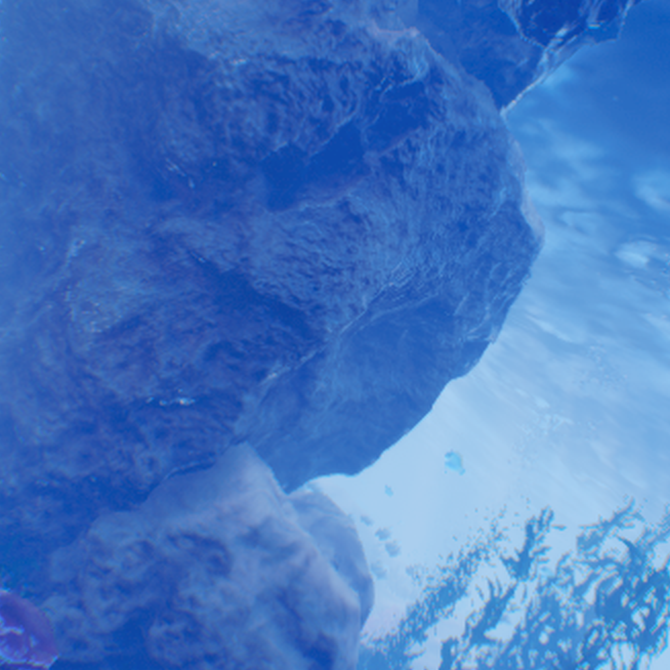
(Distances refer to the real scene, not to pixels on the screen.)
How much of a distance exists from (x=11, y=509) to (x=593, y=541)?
1147cm

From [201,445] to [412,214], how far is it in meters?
4.39

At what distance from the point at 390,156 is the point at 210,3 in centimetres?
307

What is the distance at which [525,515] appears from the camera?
6678cm

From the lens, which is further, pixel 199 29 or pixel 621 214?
pixel 621 214

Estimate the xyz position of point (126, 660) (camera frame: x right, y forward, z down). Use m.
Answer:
(-2.46, 8.82, 3.92)

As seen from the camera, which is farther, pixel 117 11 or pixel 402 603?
pixel 402 603

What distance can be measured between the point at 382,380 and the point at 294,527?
321cm

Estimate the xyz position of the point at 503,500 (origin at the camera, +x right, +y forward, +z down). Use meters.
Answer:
(18.49, 70.77, 17.65)

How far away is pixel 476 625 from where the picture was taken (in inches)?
505

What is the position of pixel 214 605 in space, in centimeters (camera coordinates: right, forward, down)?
(-140, 860, 325)

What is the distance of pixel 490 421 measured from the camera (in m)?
44.0

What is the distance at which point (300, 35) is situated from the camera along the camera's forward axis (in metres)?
8.37

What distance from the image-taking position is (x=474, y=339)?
1252 centimetres

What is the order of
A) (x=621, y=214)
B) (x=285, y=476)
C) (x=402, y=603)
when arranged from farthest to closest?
(x=402, y=603)
(x=621, y=214)
(x=285, y=476)

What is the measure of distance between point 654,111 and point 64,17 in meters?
10.0

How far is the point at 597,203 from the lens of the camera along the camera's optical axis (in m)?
15.3

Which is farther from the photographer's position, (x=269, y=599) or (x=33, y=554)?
(x=33, y=554)

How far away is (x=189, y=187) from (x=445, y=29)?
5.03m

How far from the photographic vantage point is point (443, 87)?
914 centimetres

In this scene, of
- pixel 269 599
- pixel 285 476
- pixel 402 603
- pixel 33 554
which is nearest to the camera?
pixel 269 599

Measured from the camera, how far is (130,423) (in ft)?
29.5

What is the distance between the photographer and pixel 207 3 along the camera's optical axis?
8369 millimetres
